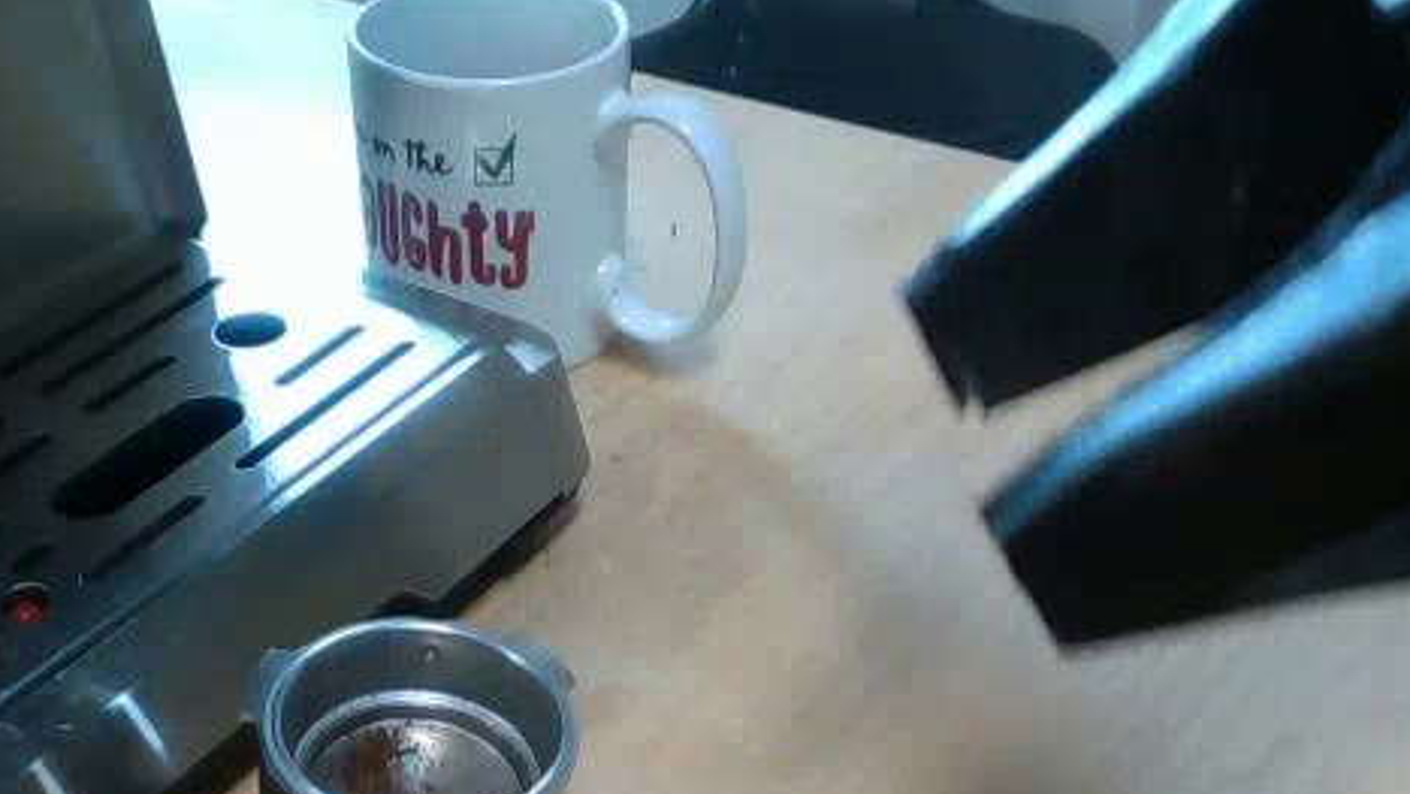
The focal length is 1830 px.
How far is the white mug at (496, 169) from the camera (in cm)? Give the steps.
Actual size ≈ 11.0 cm
Endpoints: (357, 177), (734, 157)
Size in pixels = √((734 − 357)² + (177 − 157)²) = 378 px
Depth = focal length × actual size ÷ size in pixels = 1830 × 11.0 ÷ 378 = 53.3 cm
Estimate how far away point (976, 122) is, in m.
1.09
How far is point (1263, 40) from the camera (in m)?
0.24
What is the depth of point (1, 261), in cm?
46.8
